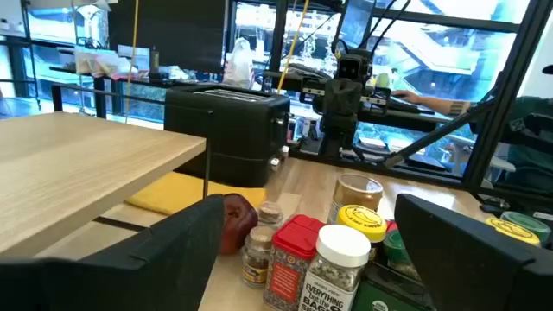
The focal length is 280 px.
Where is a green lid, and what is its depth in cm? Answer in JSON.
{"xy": [394, 246], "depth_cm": 26.2}
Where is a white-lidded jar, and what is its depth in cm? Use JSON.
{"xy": [339, 263], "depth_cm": 23.1}
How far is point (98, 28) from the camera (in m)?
2.542
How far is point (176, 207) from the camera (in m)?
0.433
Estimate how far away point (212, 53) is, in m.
2.107
